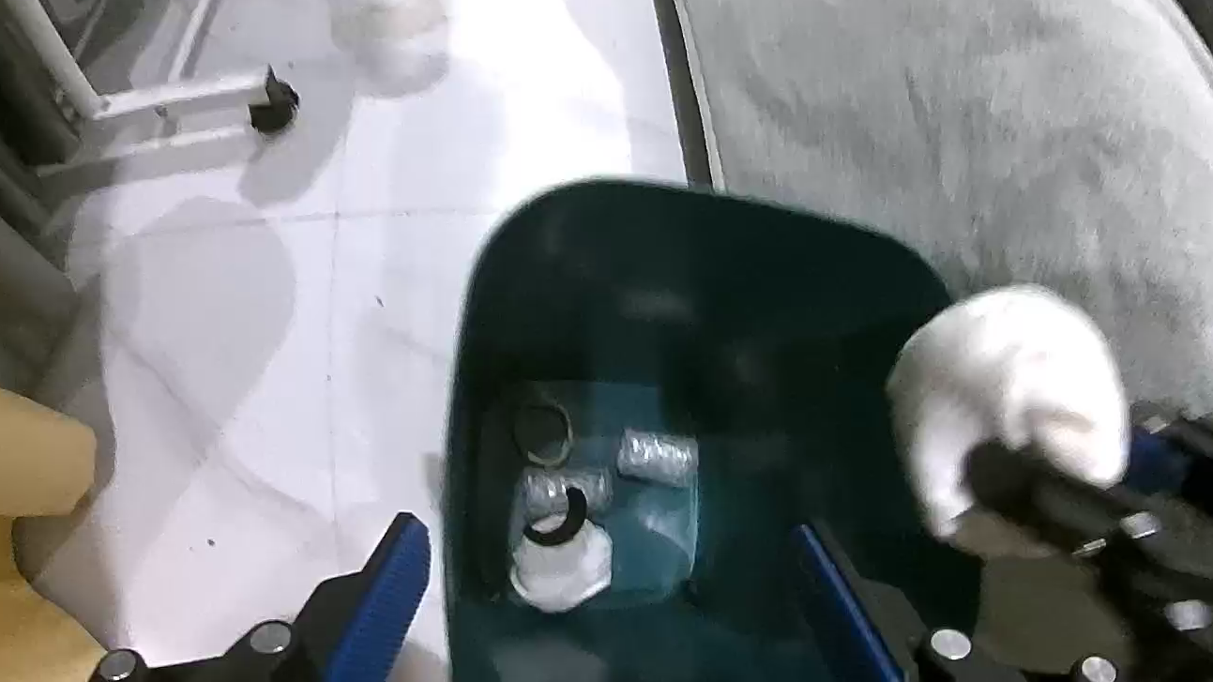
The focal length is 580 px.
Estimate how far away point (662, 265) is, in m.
0.257
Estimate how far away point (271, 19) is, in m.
0.469
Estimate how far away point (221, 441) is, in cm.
39.0
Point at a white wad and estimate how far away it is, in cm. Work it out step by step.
Location: (558, 572)
Edge pixels: (510, 582), (610, 557)
Apparent size = sqrt((610 - 510)^2 + (582 - 557)^2) = 103 px
Actual size: about 7.8 cm
Distance from the camera = focal length * actual size / apparent size = 580 * 7.8 / 103 = 43.9 cm
